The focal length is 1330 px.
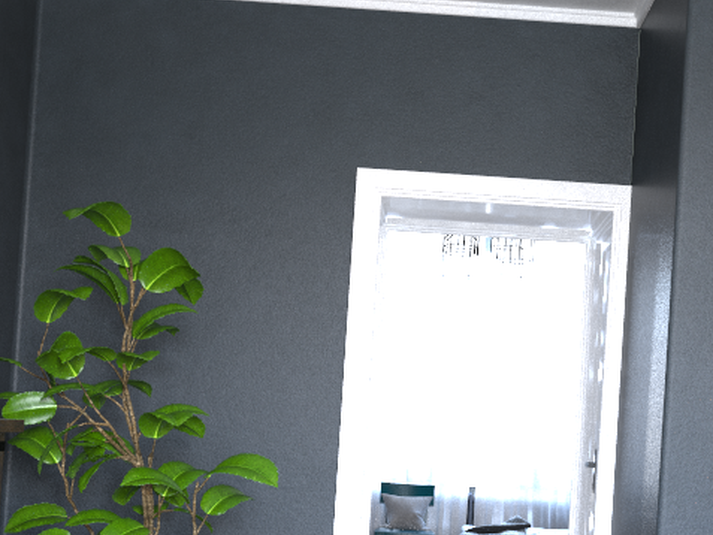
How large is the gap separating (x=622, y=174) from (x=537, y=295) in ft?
14.9

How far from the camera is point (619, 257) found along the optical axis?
5443mm

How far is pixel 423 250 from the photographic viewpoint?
33.1ft

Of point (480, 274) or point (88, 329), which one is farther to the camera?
point (480, 274)

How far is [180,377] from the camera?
5.53 m

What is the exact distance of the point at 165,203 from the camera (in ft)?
18.4

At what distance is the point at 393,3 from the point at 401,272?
15.1 feet

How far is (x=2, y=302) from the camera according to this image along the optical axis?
542cm

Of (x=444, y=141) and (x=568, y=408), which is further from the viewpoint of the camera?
(x=568, y=408)

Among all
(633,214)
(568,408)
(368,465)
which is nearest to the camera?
(633,214)

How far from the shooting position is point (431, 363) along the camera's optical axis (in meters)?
10.00

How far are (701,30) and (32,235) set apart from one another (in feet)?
9.31

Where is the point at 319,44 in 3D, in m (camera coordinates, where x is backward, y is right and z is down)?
(-5.66, -0.15, -0.92)

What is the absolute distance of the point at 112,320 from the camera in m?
5.57

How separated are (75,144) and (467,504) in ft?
17.1

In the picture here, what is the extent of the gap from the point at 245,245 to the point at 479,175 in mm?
1010

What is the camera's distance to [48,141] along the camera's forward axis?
5.67 meters

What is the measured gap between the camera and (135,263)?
464 centimetres

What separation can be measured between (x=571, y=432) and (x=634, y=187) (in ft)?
15.5

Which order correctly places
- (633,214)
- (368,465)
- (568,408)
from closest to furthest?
(633,214)
(368,465)
(568,408)

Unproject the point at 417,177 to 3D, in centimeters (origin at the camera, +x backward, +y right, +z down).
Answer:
(-553, 26, -37)

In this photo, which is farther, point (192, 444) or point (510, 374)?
point (510, 374)

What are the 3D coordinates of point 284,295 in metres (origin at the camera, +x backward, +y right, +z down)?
(-5.54, -0.29, 0.12)
